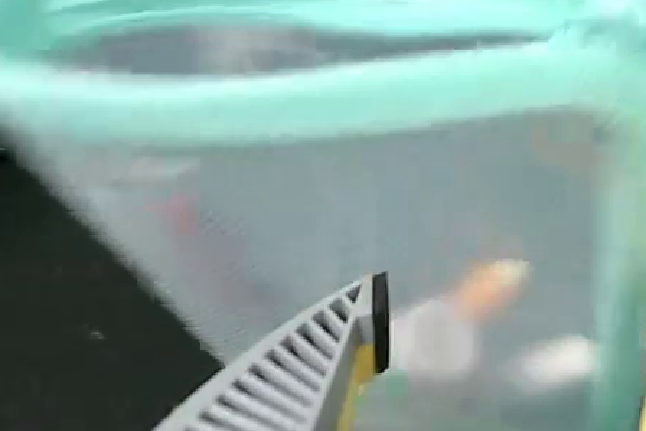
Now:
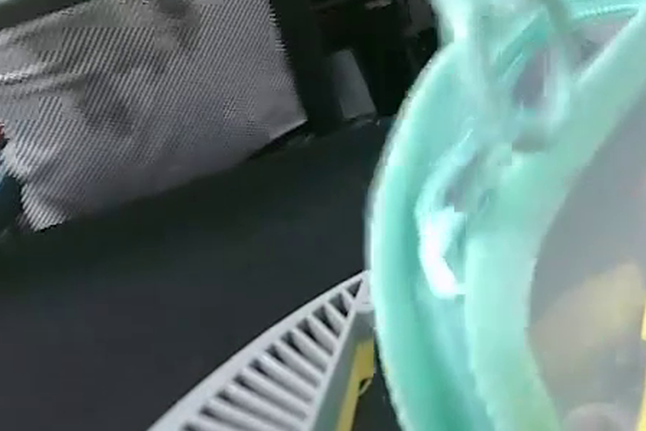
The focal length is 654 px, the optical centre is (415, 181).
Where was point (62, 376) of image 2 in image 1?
out of view
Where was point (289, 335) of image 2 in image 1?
on the gripper
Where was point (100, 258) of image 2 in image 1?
out of view
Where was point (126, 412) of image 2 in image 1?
out of view
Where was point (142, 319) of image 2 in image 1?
out of view
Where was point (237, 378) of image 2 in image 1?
on the gripper
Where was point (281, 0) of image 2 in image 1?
out of view
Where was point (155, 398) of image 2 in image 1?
out of view
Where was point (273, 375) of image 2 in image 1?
on the gripper
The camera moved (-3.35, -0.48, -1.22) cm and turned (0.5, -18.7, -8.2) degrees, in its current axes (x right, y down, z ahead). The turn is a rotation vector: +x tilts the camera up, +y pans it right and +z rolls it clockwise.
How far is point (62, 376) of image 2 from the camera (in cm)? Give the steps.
Same point in image 1: out of view, so can't triangulate
Estimated depth ~ 38.0 cm
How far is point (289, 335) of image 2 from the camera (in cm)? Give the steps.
Same point in image 1: it moves with the camera, so can't triangulate
Estimated depth ~ 11.3 cm
